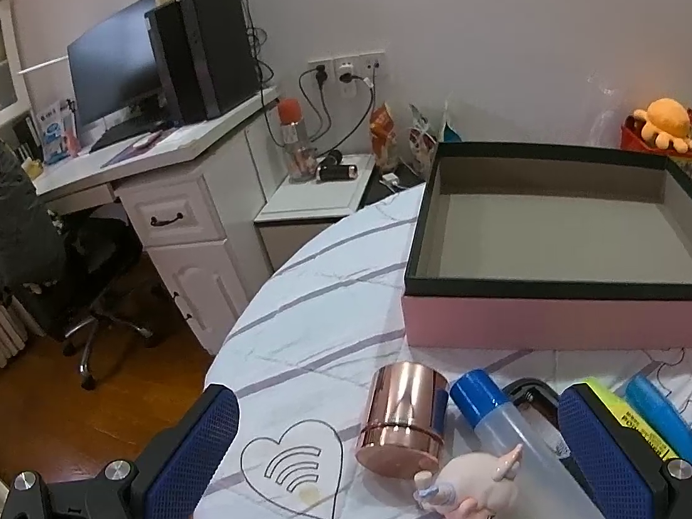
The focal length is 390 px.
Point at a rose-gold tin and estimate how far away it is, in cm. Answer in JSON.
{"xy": [398, 441], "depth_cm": 17.2}
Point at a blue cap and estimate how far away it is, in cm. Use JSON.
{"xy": [475, 393], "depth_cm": 19.5}
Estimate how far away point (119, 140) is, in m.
1.008
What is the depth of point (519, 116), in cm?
109.4
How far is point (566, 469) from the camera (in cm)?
17.0
